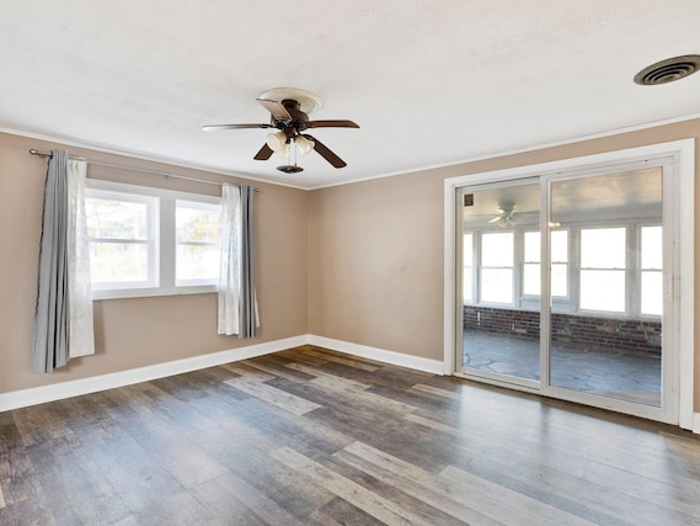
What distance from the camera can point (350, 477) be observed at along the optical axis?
226 cm

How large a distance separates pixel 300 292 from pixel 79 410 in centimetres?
309

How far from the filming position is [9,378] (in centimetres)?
334

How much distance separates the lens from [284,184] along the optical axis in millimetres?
5481

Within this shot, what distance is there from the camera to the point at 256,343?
5.15m

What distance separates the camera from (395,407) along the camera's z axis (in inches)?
132

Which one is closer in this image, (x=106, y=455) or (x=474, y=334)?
(x=106, y=455)

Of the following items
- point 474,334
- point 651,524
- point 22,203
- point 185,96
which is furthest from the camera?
point 474,334

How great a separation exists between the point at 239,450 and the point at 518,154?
375cm

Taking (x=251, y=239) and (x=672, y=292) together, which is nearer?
(x=672, y=292)

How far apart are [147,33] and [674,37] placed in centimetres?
266

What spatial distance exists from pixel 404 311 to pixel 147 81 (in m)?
3.57

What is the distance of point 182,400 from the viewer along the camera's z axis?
3536 millimetres

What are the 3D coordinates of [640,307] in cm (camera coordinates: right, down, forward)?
(260, 40, 317)

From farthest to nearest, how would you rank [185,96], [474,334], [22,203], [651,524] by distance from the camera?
1. [474,334]
2. [22,203]
3. [185,96]
4. [651,524]

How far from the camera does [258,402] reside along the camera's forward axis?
11.5ft

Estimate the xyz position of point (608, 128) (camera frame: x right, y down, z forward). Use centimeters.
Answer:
(225, -117, 309)

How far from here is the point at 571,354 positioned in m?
3.58

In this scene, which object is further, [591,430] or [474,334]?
[474,334]

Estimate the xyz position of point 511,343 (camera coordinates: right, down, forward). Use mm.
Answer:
(2079, 1029, 4602)

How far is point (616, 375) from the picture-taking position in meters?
3.41

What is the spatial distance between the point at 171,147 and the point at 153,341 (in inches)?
86.2

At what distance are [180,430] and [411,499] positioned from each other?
193 centimetres
